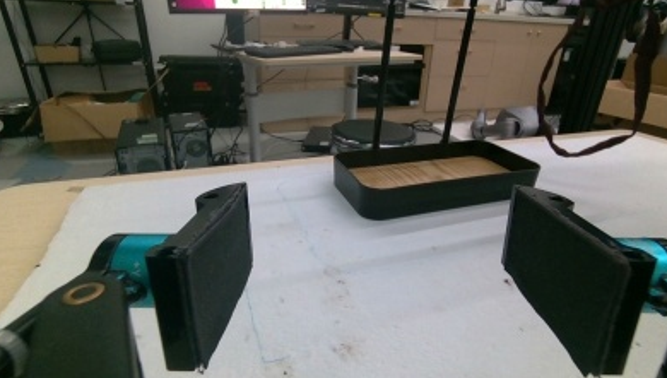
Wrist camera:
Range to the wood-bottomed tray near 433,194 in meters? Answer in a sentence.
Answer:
In camera coordinates, the wood-bottomed tray near 433,194 has a depth of 0.34 meters.
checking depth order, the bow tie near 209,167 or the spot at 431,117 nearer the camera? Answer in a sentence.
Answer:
I'd need a view that shows the bow tie, and this one doesn't.
